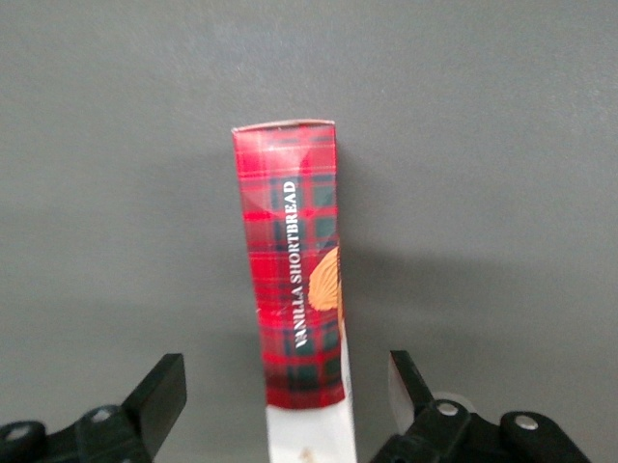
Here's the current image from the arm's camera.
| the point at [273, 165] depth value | 14.6 centimetres |
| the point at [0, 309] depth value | 26.7 centimetres |
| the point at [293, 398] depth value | 16.6 centimetres |
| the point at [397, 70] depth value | 23.1 centimetres |
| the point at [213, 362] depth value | 27.3 centimetres |
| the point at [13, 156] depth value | 24.5 centimetres |
